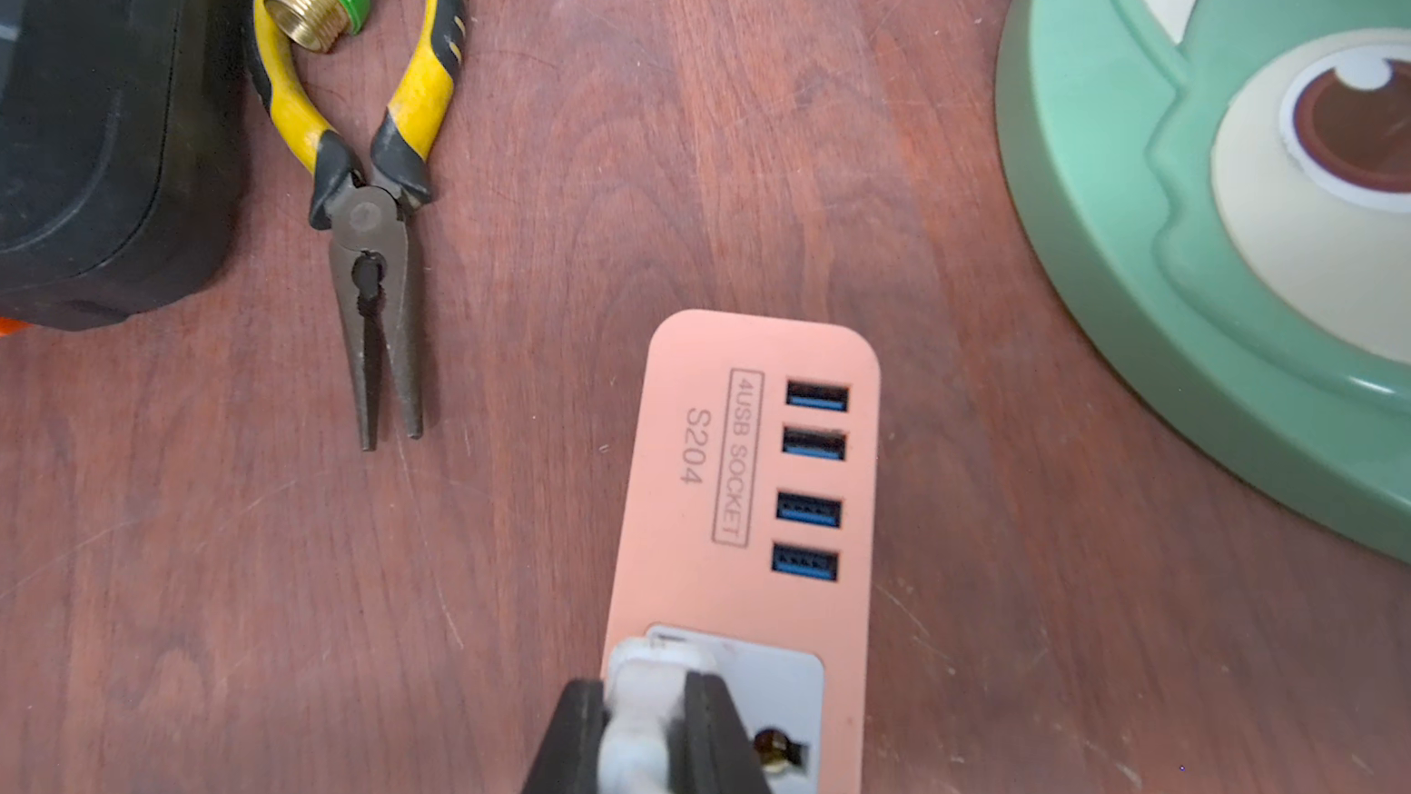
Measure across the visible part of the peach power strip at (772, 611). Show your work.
Actual span ≈ 4.5 cm
Opposite edges: (611, 603), (868, 617)
Span in the image = √((868 - 611)² + (617 - 603)²) = 257 px
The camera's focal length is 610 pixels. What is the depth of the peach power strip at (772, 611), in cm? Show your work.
Distance from the camera = focal length · actual span / span in the image = 610 · 4.5 / 257 = 10.7 cm
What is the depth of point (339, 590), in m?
0.161
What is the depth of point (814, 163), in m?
0.182
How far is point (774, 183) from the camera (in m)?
0.181
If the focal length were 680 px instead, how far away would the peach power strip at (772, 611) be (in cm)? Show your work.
Distance from the camera = focal length · actual span / span in the image = 680 · 4.5 / 257 = 11.9 cm
